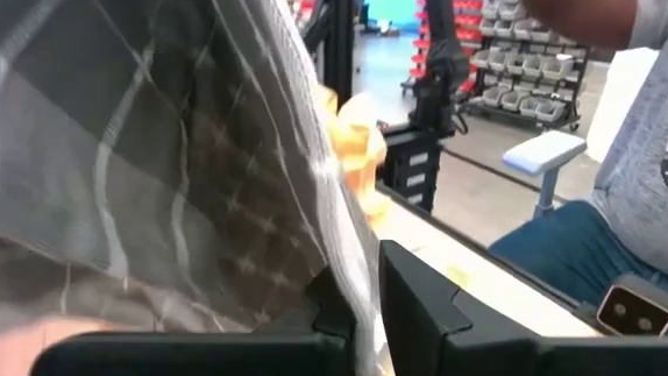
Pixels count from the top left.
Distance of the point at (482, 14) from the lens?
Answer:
3198 millimeters from the camera.
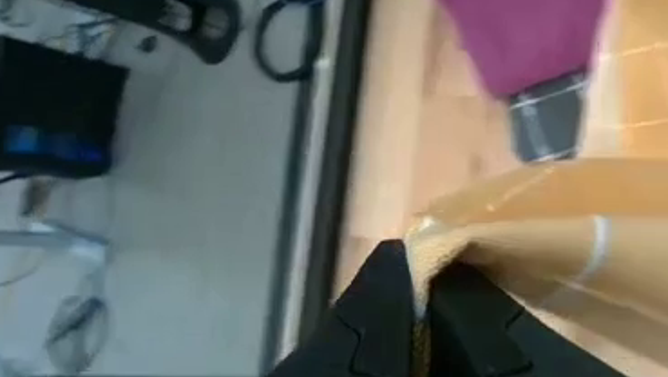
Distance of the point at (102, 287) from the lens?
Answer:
2439 millimeters from the camera.
